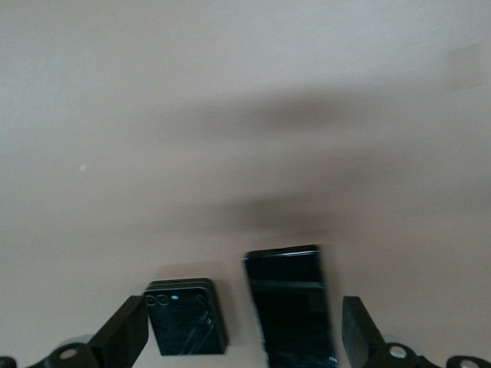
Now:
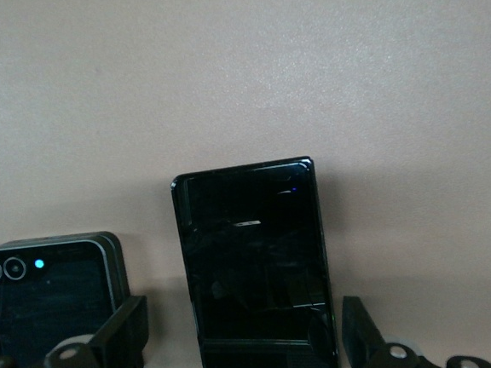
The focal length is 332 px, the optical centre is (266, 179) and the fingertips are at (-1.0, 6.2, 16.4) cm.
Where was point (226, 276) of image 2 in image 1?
[275, 305]
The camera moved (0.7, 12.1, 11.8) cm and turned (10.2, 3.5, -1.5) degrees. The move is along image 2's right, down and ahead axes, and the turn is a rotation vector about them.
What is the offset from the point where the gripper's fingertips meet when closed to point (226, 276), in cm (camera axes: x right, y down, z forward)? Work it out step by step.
Match in image 1: (275, 305)
Lens distortion: small
Without the rotation = (275, 305) rotated by (-10.2, -3.5, 1.5) degrees = (250, 378)
Disparity in y = 378 - 276 = 102 px
Pixels from centre = 378 - 179 = 199 px
Depth = (focal length * move down - pixels from centre * move ahead) / disparity = (332 * 12.1 - 199 * 11.8) / 102 = (4017.2 - 2348.2) / 102 = 1669 / 102 = 16.4 cm
Right of the camera = (x - centre x) * depth / focal length = (226 - 266) * 16.4 / 332 = -2.0 cm
Down from the camera = (y - centre y) * depth / focal length = (276 - 179) * 16.4 / 332 = 4.8 cm
From the fingertips = (right, down, depth) - fingertips = (-2.0, 4.8, 16.4) - (-1.0, 6.2, 16.4) = (-1.0, -1.4, 0.0) cm
Between the fingers? maybe
